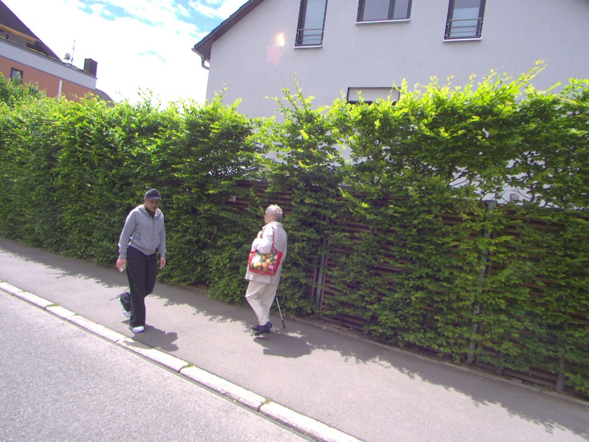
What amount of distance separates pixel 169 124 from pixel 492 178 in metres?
5.34

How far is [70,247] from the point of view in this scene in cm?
834

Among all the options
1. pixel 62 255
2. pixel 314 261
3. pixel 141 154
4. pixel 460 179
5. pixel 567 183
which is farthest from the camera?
pixel 62 255

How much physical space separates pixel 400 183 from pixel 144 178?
4.81 meters

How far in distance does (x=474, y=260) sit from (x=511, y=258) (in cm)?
43

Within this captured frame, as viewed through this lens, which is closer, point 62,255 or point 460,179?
point 460,179

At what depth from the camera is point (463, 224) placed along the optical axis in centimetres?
429

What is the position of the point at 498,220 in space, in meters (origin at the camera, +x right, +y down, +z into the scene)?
(2.23, 0.00, 3.86)

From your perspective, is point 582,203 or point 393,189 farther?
point 393,189

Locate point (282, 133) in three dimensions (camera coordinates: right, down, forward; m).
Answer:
(-0.16, -1.20, 5.26)

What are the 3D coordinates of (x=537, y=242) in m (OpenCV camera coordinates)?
(2.47, 0.21, 3.57)

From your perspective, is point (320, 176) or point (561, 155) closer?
point (561, 155)

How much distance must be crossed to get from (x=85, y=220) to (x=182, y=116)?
3656mm

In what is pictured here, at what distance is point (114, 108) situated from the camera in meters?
8.13

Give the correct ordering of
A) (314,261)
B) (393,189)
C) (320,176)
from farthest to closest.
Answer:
1. (314,261)
2. (320,176)
3. (393,189)

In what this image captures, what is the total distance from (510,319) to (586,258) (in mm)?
919

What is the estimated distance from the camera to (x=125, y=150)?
6882mm

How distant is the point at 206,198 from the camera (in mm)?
6532

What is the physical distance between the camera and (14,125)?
9.30m

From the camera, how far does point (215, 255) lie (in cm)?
604

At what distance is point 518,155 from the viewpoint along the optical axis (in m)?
3.74

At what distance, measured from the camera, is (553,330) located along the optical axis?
12.1 feet

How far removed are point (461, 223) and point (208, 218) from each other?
3.96 metres
